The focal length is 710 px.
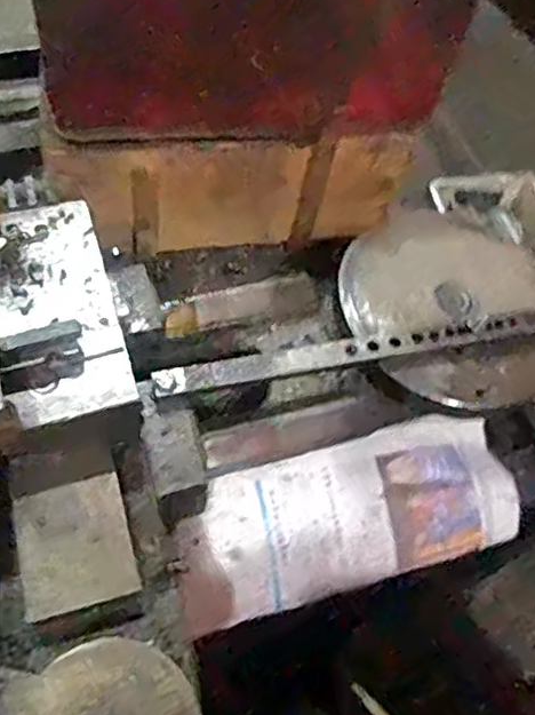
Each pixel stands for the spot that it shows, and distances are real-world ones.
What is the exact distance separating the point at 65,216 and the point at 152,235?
202mm

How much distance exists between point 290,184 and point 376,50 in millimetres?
166

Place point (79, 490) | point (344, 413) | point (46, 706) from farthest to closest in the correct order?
point (344, 413) → point (79, 490) → point (46, 706)

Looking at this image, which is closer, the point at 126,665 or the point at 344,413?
the point at 126,665

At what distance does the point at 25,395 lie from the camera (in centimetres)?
44.7

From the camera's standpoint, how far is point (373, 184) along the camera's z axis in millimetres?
733

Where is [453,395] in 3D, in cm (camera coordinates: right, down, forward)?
(14.3, 2.8, 56.7)

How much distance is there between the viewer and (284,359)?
0.529 meters

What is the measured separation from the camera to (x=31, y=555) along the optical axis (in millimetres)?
441

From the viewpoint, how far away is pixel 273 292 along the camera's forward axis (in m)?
0.608

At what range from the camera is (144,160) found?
0.642m

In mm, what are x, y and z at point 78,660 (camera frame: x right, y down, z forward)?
(-106, 168, 410)

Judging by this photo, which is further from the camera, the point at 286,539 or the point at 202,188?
the point at 202,188

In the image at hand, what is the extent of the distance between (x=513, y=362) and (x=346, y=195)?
26.6 centimetres

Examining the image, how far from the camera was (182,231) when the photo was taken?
0.728 meters

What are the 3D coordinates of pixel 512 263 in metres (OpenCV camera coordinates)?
(0.214, -0.084, 0.633)

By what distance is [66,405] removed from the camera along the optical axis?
1.467ft

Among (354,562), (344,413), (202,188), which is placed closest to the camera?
(344,413)

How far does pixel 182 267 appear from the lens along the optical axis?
2.505 feet

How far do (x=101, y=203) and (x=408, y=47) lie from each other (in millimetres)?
315

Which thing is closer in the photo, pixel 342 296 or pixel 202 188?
pixel 342 296

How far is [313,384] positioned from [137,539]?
19.8cm

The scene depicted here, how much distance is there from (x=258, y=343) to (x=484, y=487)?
23.8 cm
